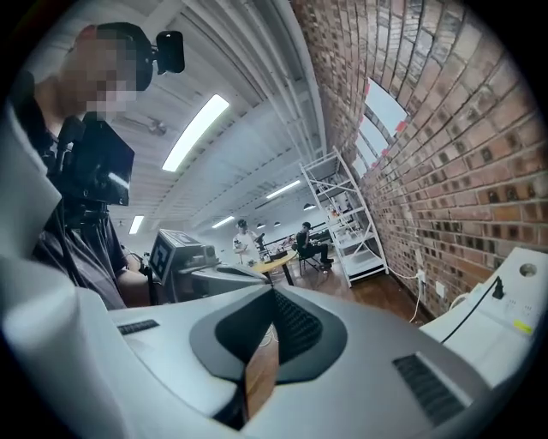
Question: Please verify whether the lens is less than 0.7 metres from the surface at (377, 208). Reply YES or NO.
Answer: NO

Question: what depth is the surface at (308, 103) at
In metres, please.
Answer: 1.589 metres

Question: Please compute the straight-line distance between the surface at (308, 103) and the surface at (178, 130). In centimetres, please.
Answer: 200.2 centimetres

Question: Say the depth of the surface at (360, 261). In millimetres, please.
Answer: 1794 millimetres

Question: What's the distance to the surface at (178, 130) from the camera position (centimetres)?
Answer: 143.5 centimetres

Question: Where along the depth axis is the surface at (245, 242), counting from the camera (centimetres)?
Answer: 221.8 centimetres

